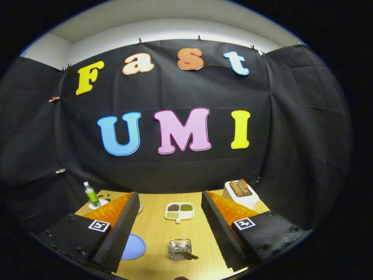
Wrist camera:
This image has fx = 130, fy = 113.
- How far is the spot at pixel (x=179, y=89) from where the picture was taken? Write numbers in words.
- eighty centimetres
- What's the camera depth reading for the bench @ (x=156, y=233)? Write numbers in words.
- forty-one centimetres
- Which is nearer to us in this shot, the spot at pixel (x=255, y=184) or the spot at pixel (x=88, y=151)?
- the spot at pixel (x=88, y=151)
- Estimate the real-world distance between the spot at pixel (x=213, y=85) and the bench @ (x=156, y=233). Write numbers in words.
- one hundred eight centimetres
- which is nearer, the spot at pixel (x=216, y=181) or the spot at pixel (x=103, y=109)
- the spot at pixel (x=103, y=109)
